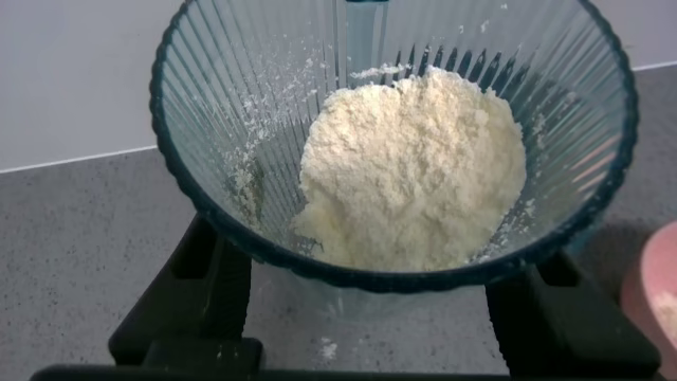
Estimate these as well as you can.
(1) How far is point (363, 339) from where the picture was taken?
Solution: 29.9 centimetres
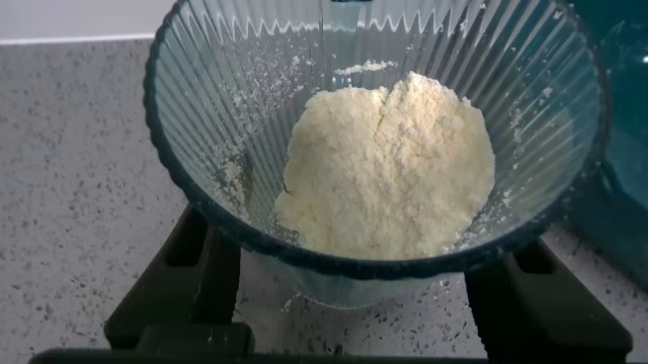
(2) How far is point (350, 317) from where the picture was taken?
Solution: 17.6 centimetres
